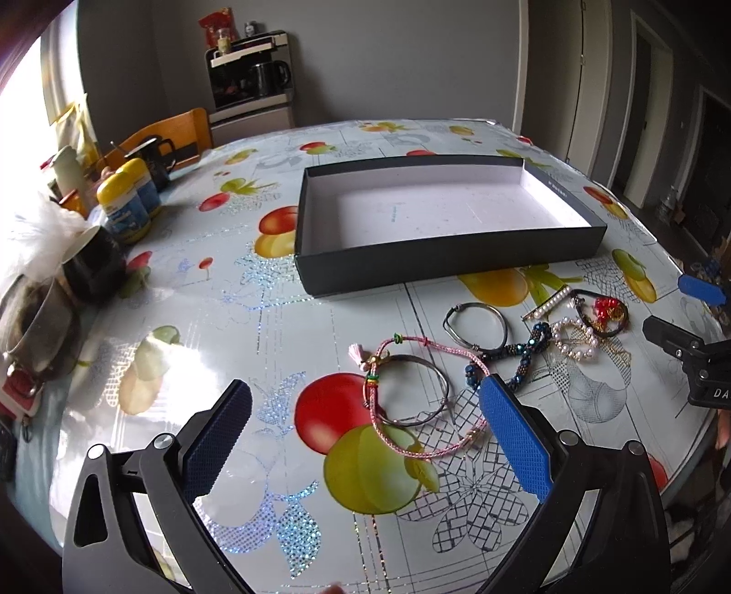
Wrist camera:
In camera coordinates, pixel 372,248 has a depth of 0.186 m.
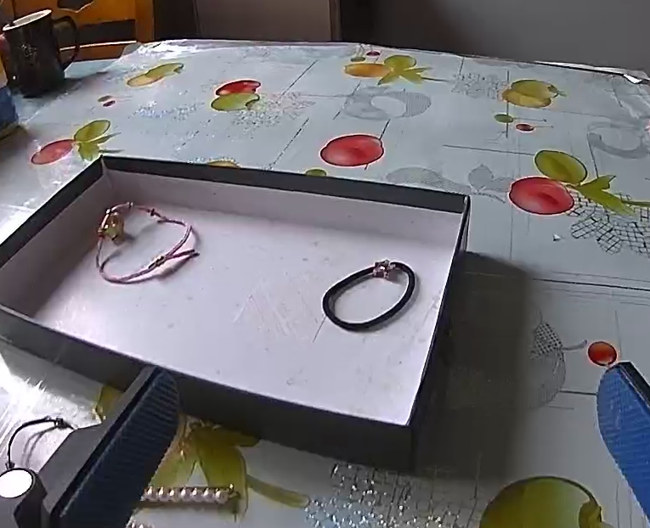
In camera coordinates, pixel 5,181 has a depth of 0.476 m.
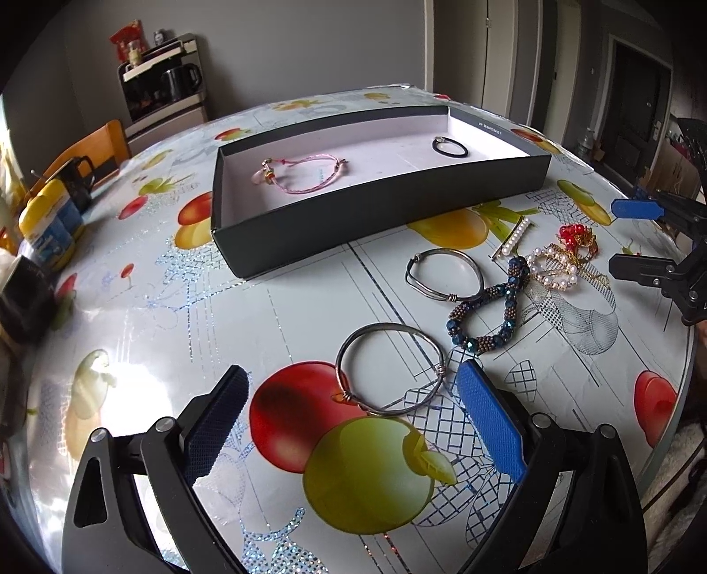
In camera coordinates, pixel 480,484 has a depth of 0.083 m.
